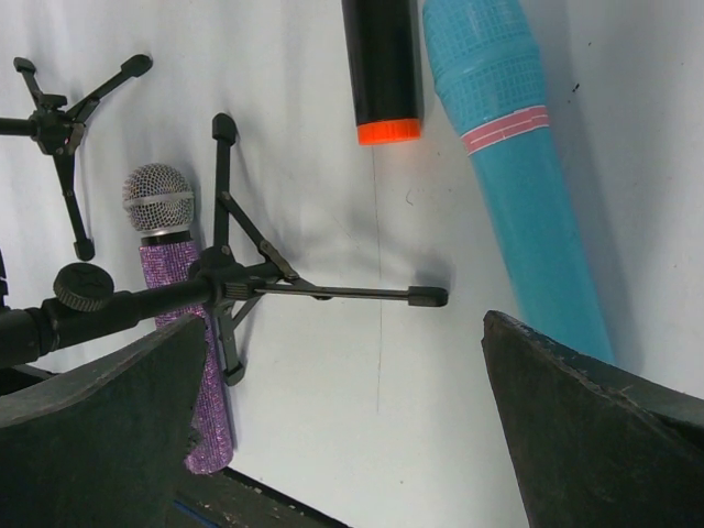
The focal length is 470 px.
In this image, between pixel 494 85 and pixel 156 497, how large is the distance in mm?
182

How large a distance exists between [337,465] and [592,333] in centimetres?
20.3

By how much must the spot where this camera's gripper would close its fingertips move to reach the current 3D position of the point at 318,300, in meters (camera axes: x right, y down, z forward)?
(-0.020, 0.007, 0.163)

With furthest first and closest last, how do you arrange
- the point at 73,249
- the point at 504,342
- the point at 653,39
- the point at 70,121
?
the point at 73,249, the point at 70,121, the point at 653,39, the point at 504,342

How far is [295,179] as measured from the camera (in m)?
0.306

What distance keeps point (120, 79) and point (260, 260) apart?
196 millimetres

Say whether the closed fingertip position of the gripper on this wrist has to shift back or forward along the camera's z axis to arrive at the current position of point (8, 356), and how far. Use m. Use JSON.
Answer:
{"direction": "forward", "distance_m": 0.020}

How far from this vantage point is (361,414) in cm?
30.8

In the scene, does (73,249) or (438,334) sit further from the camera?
(73,249)

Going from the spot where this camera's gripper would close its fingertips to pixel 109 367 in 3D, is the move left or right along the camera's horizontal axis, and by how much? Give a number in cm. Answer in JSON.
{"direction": "left", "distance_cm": 4.7}

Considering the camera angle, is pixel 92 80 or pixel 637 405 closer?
pixel 637 405

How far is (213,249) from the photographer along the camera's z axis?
0.278m

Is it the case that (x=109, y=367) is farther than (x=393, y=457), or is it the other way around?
(x=393, y=457)

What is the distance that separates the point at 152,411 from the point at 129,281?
14.65 inches

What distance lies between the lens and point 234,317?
13.85 inches

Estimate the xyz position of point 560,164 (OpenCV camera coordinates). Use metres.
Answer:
(0.096, -0.046, 0.218)

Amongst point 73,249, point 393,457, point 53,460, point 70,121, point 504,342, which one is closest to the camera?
point 53,460

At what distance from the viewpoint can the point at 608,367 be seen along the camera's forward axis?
9.8 cm

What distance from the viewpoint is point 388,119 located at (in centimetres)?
23.2

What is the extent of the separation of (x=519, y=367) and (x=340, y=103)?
0.205 metres

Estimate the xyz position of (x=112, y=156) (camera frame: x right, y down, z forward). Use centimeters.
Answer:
(-21.5, -9.6, 42.0)

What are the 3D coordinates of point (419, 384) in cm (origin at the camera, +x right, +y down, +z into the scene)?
(4.0, 7.1, 27.9)

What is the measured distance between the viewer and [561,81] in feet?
0.694

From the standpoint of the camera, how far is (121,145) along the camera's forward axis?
16.11 inches

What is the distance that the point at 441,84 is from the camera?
20.4 cm

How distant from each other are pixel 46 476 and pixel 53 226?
52.5 cm

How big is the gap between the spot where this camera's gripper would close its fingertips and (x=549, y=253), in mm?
101
